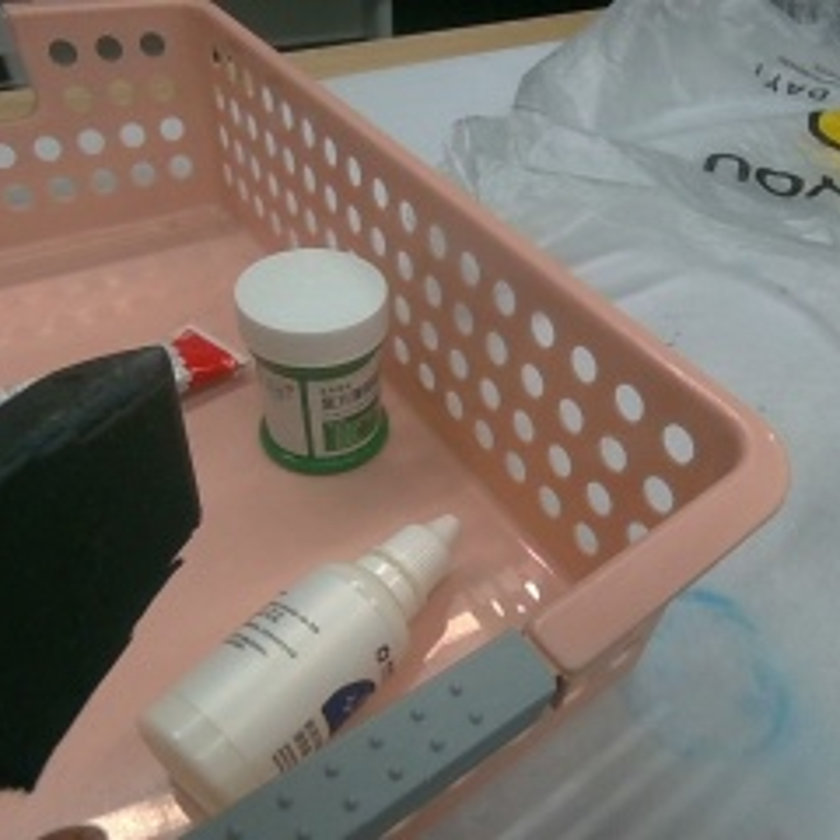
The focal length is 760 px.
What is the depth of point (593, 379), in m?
0.174
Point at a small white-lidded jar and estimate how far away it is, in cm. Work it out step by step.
Location: (313, 288)
Edge pixels: (311, 250), (311, 470)
Size in pixels = 470 − 250 = 220 px
Physical size ≈ 6.4 cm
Depth = focal length × physical size ÷ size in pixels = 760 × 6.4 ÷ 220 = 22.1 cm
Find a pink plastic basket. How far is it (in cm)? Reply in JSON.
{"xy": [15, 246], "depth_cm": 28.7}
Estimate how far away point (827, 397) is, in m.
0.285
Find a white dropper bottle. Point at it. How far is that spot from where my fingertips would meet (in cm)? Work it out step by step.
Where the fingertips would meet: pixel (566, 388), depth ≈ 10.8 cm
White dropper bottle: pixel (250, 712), depth ≈ 14.7 cm
Forward = object depth − fingertip depth = 14.7 − 10.8 = 3.9 cm
Right of the fingertips ≈ -6.0 cm
Down from the fingertips ≈ 6.1 cm
Distance = √(forward² + right² + down²) = √(3.9² + (-6.0)² + 6.1²) = 9.4 cm
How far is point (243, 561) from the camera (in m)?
0.206
